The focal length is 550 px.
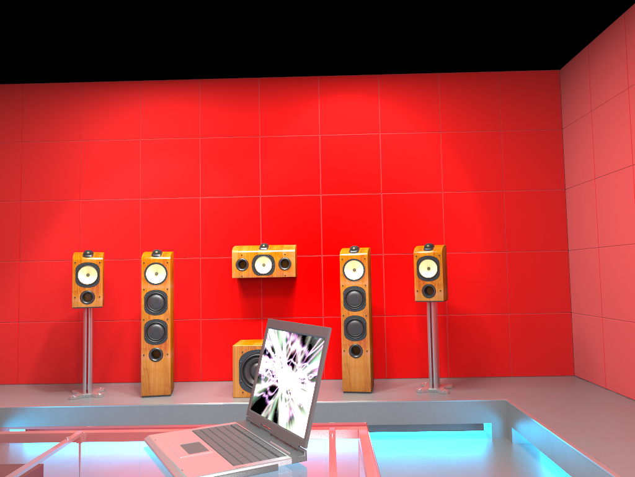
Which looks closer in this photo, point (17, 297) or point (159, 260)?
point (159, 260)

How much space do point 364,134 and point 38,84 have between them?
2.78m

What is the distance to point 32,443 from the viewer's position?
4.46ft

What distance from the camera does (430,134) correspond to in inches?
179

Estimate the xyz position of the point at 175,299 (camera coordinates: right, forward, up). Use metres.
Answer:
(-1.16, 4.50, -0.50)

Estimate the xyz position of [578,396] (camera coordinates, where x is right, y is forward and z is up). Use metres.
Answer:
(1.75, 3.68, -1.06)

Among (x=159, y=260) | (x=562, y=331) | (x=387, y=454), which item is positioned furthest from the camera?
(x=562, y=331)

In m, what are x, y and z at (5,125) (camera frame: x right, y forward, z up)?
(-2.62, 4.62, 0.95)

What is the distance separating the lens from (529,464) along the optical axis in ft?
10.2

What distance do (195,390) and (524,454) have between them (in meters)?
2.31

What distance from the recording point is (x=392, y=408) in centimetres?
363

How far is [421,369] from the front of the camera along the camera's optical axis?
4.42 meters

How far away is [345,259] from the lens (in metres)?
3.98

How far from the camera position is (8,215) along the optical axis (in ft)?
15.0

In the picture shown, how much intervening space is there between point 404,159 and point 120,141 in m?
2.37

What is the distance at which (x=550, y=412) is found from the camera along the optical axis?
3273 millimetres

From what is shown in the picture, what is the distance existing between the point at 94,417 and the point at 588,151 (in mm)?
3973

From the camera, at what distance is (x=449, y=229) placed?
4492 mm

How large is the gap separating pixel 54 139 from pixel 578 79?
4.25 m

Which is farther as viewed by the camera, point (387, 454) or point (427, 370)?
point (427, 370)

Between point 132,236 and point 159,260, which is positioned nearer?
point 159,260

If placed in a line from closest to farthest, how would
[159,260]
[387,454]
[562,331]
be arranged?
[387,454], [159,260], [562,331]

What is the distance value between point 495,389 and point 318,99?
2.65 metres
